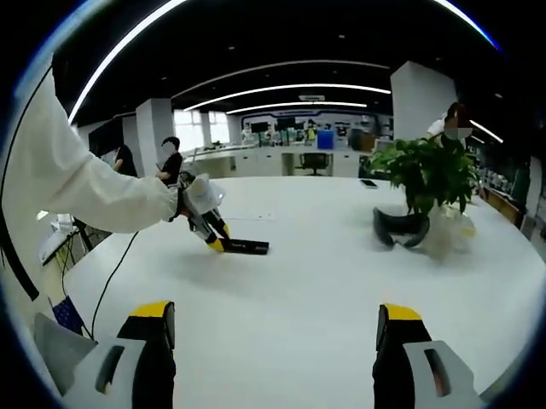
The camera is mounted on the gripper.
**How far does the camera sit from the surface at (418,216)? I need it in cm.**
about 38.2 centimeters

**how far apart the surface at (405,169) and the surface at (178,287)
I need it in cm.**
about 64.9 centimeters

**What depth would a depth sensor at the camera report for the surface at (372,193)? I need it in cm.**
about 76.4 centimeters

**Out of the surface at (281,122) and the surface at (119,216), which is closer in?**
the surface at (119,216)

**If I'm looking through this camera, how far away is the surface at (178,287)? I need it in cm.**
about 34.3 centimeters

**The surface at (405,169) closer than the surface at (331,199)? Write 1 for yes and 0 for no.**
1

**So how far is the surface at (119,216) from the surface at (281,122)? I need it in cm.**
about 512.9 centimeters

